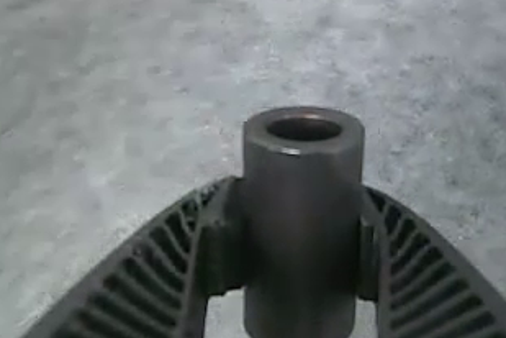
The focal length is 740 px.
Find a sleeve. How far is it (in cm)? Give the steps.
Position in the image: (302, 182)
Opposite edges: (248, 231), (359, 231)
Span in pixels = 359 - 248 = 111 px
True span: about 1.8 cm
Depth = focal length * true span / span in pixels = 740 * 1.8 / 111 = 12.0 cm
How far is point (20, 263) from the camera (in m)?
0.27
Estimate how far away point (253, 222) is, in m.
0.12
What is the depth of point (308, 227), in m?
0.12
